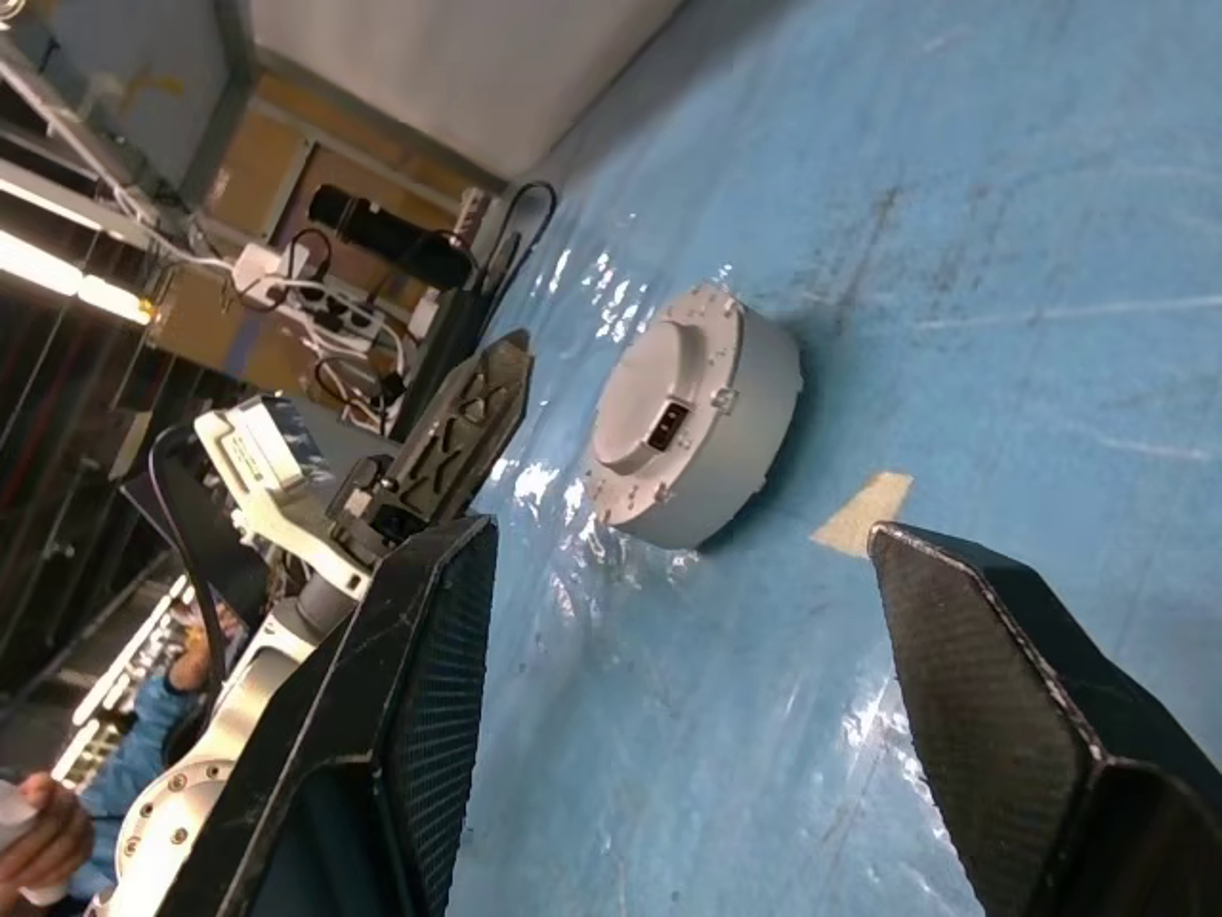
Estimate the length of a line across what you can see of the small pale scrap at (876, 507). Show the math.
True size ≈ 2.8 cm
Edges: (835, 549), (908, 476)
Size in pixels = √((908 − 835)² + (549 − 476)²) = 103 px
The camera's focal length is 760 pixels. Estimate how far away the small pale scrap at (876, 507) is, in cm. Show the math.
Distance from the camera = focal length × true size ÷ size in pixels = 760 × 2.8 ÷ 103 = 20.7 cm
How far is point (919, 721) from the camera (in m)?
0.091
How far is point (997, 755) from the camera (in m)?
0.073
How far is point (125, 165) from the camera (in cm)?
74.9
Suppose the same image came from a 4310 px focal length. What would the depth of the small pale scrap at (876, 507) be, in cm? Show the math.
Distance from the camera = focal length × true size ÷ size in pixels = 4310 × 2.8 ÷ 103 = 117.2 cm
